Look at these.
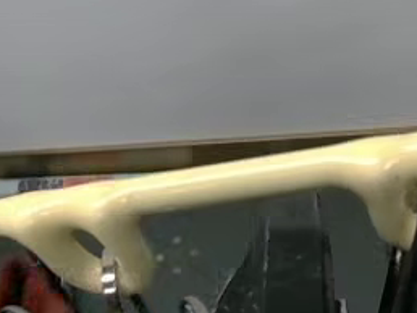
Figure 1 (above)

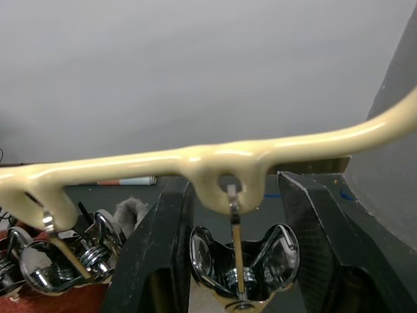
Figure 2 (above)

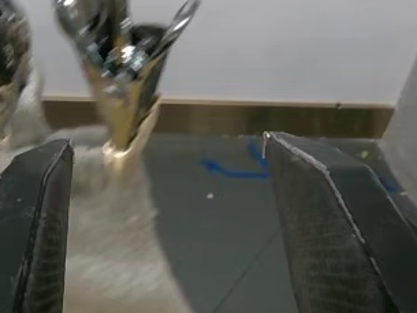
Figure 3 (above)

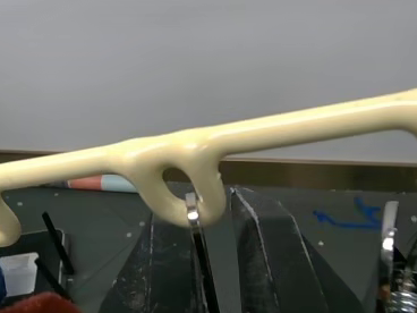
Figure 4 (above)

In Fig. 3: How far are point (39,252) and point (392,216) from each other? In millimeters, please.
about 46mm

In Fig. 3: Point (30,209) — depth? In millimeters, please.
about 71mm

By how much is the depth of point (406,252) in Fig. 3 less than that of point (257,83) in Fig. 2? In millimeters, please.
698mm

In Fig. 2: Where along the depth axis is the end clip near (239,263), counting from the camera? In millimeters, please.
about 79mm

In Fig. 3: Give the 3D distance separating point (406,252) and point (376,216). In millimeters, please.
about 6mm

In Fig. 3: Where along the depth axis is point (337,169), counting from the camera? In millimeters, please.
about 83mm

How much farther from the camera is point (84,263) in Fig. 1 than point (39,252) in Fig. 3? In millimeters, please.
21mm

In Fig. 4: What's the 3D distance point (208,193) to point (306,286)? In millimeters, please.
about 23mm

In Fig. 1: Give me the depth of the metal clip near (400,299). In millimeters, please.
about 73mm

